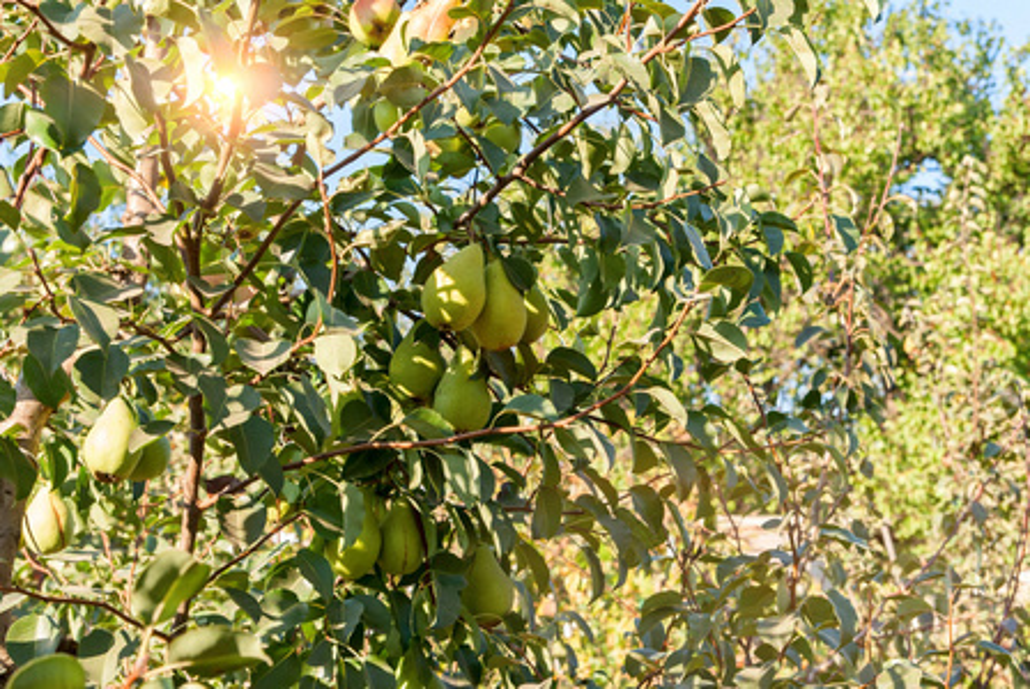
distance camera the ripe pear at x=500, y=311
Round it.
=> Roughly 156 cm.
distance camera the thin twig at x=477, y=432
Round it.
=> Roughly 149 cm.
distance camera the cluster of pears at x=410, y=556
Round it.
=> Roughly 161 cm.
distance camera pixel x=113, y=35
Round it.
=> Roughly 137 cm.
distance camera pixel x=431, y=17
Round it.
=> Roughly 163 cm.
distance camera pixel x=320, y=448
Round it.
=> Roughly 155 cm.
